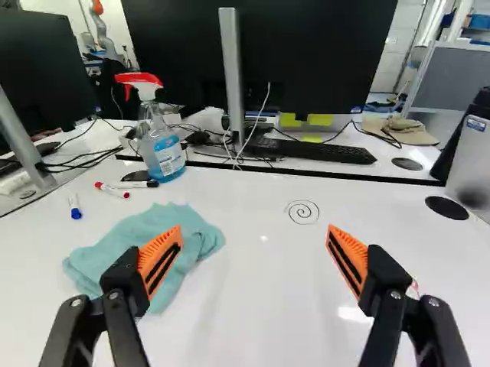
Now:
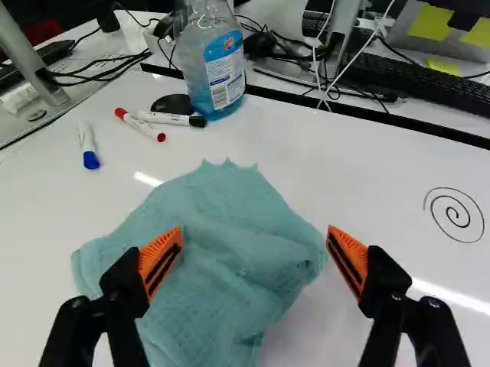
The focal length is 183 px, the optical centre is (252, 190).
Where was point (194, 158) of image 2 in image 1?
[148, 204]
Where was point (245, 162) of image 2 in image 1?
[181, 202]
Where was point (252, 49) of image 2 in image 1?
[194, 141]
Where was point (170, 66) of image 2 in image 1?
[136, 155]
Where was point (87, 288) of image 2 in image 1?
[73, 273]
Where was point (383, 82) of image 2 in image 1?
[268, 151]
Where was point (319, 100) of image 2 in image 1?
[233, 165]
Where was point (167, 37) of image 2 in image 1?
[135, 138]
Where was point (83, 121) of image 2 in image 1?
[72, 191]
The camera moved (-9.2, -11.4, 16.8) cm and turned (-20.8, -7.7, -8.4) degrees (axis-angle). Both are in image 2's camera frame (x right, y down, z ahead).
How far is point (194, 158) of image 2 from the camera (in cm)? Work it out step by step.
Match in image 1: (148, 204)
Lens distortion: small
With the camera's turn undone = (148, 204) rotated by (20.8, 7.7, 8.4) degrees = (178, 124)
Disparity in y = 124 − 158 = -34 px
Pixels from centre = 124 − 190 = -66 px
Depth = (focal length × move down − pixels from centre × move ahead) ÷ disparity = (183 × (-11.4) − (-66) × 16.8) ÷ (-34) = (-2086.2 − (-1108.8)) ÷ (-34) = -977.4 ÷ (-34) = 28.7 cm
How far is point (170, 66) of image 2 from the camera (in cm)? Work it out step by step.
Match in image 1: (136, 155)
Lens distortion: small
With the camera's turn undone = (136, 155) rotated by (20.8, 7.7, 8.4) degrees = (164, 66)
Disparity in x = 164 − 170 = -6 px, too small to triangulate
Depth by eye ≈ 41.9 cm
